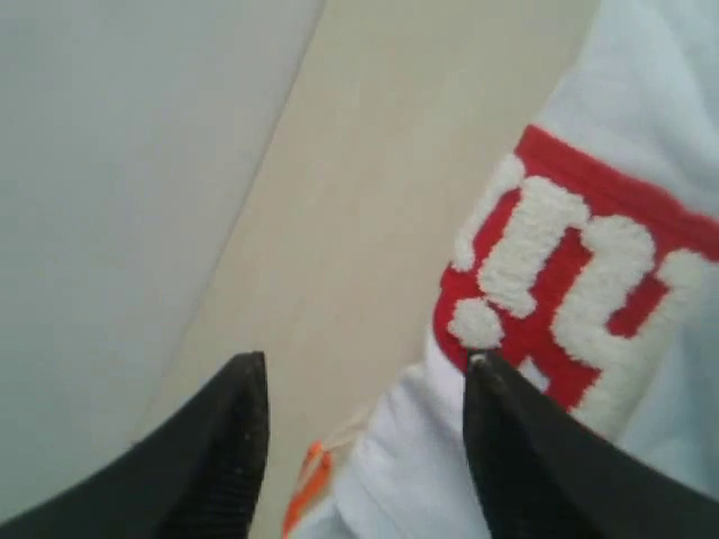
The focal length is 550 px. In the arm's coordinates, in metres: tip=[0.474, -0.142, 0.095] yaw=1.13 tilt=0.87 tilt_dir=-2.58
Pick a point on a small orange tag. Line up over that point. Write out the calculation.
Small orange tag: at (311, 480)
Where the gripper would land: (552, 354)
Offset right in the picture ≈ -0.169 m
Offset up in the picture ≈ -0.093 m
Picture right, in the arm's axes = (cos(yaw), sin(yaw)) = (cos(1.13), sin(1.13)) = (0.427, 0.904)
Picture up, in the arm's axes = (-sin(yaw), cos(yaw)) = (-0.904, 0.427)
Move = offset right · picture right + offset up · picture up = -0.169 · (0.427, 0.904) + (-0.093) · (-0.904, 0.427) = (0.012, -0.192) m
New position = tip + move = (0.474, -0.142) + (0.012, -0.192) = (0.486, -0.334) m
Distance to move = √(0.012² + (-0.192)²) = 0.192 m
Lined up before the move (within 0.02 m)? 0.192 ≥ 0.02, so no
